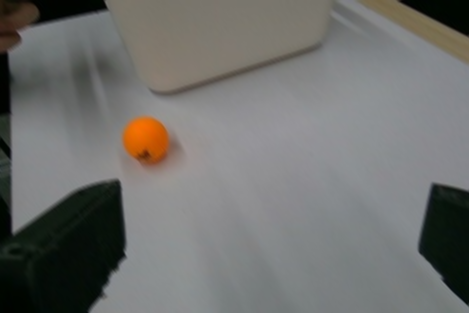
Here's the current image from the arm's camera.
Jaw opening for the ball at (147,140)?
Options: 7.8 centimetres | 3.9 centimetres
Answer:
3.9 centimetres
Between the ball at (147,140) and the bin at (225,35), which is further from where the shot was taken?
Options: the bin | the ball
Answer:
the bin
